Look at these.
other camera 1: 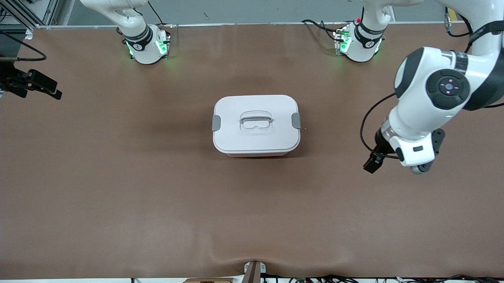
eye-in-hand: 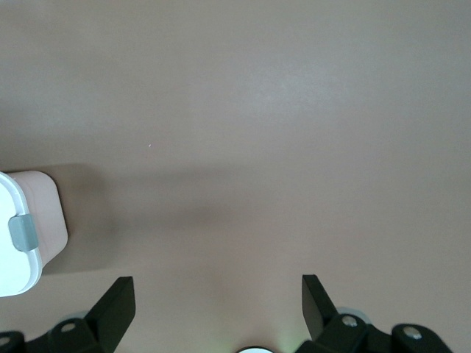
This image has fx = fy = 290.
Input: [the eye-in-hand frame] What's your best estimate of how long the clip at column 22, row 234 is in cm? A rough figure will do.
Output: 7
